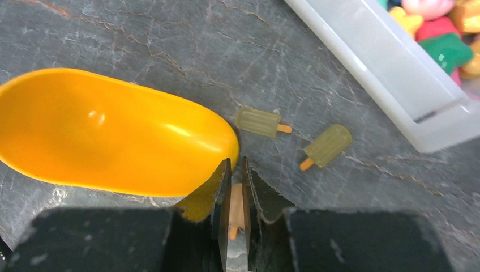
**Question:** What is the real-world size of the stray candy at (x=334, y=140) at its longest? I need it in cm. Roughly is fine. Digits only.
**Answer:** 4

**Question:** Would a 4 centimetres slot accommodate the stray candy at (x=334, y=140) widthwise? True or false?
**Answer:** True.

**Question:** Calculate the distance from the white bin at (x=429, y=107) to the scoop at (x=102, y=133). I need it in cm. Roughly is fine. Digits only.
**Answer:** 17

